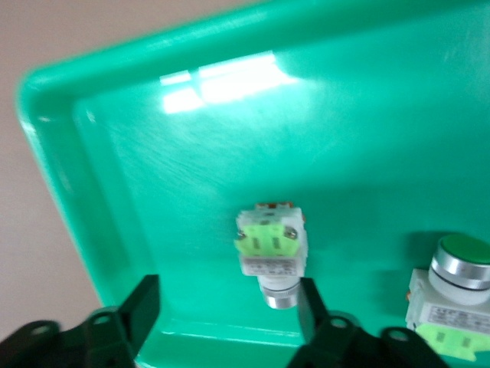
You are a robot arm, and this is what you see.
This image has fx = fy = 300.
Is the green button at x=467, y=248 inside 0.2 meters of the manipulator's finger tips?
Yes.
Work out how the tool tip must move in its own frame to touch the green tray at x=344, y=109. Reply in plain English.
Roughly 0.062 meters to the right, 0.104 meters up and 0.002 meters forward.
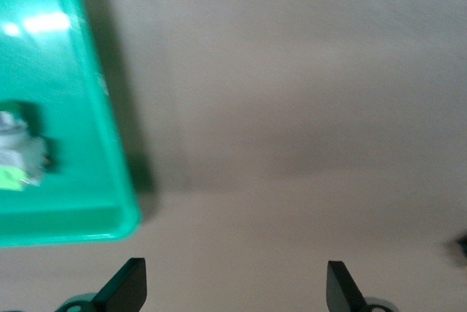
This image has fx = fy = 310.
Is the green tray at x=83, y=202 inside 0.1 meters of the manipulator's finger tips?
No.
